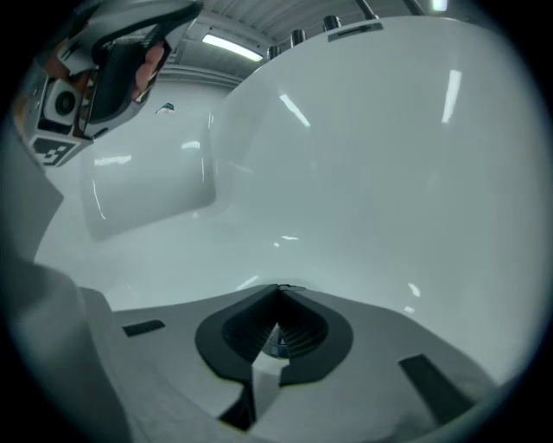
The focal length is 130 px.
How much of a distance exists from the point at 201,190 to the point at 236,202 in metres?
0.16

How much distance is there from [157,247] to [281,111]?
23.13 inches

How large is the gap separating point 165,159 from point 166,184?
111 millimetres

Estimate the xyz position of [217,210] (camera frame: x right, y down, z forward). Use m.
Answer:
(-0.208, -0.029, 0.429)

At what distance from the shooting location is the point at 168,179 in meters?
0.40

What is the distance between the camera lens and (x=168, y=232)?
0.39 m

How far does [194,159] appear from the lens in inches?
17.98

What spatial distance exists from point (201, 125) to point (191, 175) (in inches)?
10.24

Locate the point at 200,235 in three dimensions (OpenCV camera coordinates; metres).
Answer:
(-0.259, 0.058, 0.406)

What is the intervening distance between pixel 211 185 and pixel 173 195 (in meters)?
0.15

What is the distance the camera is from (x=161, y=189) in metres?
0.38

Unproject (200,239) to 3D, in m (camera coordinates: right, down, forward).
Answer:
(-0.259, 0.069, 0.404)

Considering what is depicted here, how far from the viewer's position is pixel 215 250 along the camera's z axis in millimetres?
408

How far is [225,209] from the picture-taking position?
0.42 m

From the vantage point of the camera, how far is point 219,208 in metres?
0.43

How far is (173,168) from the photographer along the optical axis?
41.4 cm

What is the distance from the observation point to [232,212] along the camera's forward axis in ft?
1.38
